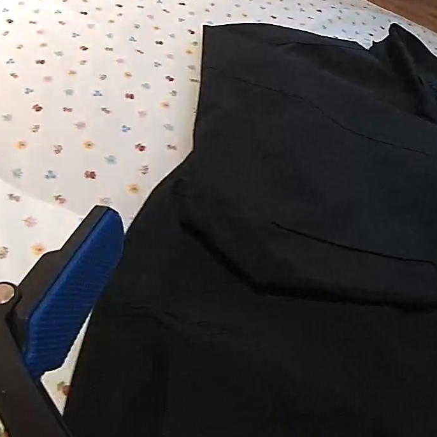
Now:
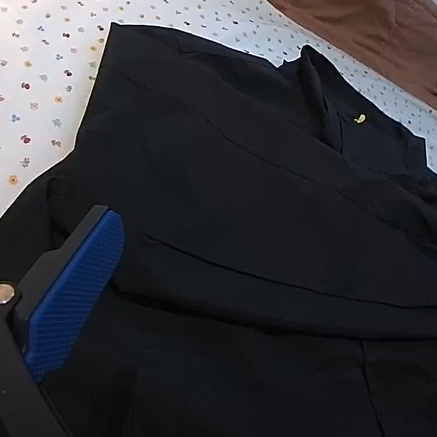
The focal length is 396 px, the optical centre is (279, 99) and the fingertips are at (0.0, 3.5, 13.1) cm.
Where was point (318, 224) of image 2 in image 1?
[432, 196]
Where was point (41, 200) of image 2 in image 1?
[168, 204]
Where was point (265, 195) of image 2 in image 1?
[380, 173]
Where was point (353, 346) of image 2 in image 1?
out of view
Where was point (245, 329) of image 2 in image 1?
[374, 307]
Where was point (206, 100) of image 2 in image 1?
[309, 88]
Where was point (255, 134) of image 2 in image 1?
[360, 116]
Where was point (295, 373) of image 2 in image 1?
[423, 345]
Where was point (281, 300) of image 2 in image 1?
[406, 274]
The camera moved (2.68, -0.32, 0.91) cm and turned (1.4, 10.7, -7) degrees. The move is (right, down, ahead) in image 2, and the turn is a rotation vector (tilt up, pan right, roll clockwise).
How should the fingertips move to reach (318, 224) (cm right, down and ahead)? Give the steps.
Match in image 1: (432, 196)
Lens distortion: too large to triangulate
Depth by eye ~ 31.2 cm
Right of the camera ~ 3.2 cm
Down from the camera ~ 10.3 cm
From the fingertips = (right, down, depth) - fingertips = (3.2, 10.3, 31.2) - (0.0, 3.5, 13.1) = (3.2, 6.8, 18.1) cm
Between the fingers? no
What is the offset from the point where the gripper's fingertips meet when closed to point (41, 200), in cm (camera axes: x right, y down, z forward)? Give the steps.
Match in image 1: (168, 204)
Lens distortion: too large to triangulate
Depth by eye ~ 19.0 cm
Right of the camera ~ -13.6 cm
Down from the camera ~ 5.8 cm
From the fingertips = (right, down, depth) - fingertips = (-13.6, 5.8, 19.0) - (0.0, 3.5, 13.1) = (-13.6, 2.3, 5.9) cm
Between the fingers? no
